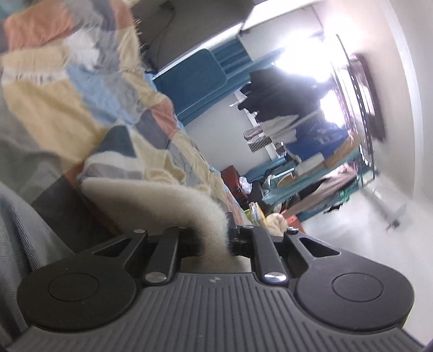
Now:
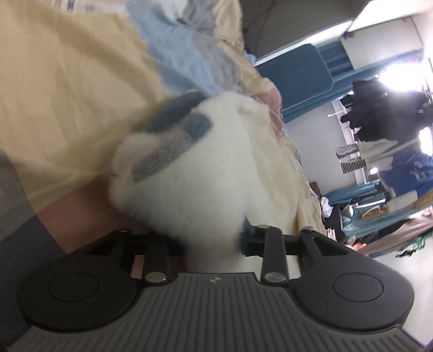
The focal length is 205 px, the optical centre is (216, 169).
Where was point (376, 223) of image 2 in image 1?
[292, 187]
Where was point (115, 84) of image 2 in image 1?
[74, 123]
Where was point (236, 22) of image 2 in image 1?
[135, 53]
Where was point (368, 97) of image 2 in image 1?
[263, 83]
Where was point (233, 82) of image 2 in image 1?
[134, 103]
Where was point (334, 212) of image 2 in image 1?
[254, 188]
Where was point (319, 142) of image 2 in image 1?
[228, 130]
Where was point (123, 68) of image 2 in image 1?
[75, 114]
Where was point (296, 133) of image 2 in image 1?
[206, 126]
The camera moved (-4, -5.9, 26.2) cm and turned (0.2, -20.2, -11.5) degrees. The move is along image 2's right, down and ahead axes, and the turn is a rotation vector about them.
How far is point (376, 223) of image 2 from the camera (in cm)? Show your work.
Same point in image 1: (292, 187)
Lens distortion: too large to triangulate
Depth: about 123.7 cm
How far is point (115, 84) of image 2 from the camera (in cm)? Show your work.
Same point in image 1: (74, 123)
Lens distortion: too large to triangulate
Depth: about 17.1 cm
